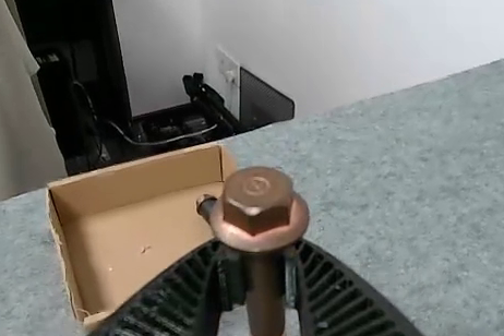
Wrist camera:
Which way the copper-coloured hex-head bolt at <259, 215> moves to reach the box at <126, 220>, left or right in the image: left.
Pushing the copper-coloured hex-head bolt to the box at <126, 220> moves it, in depth from the camera, farther
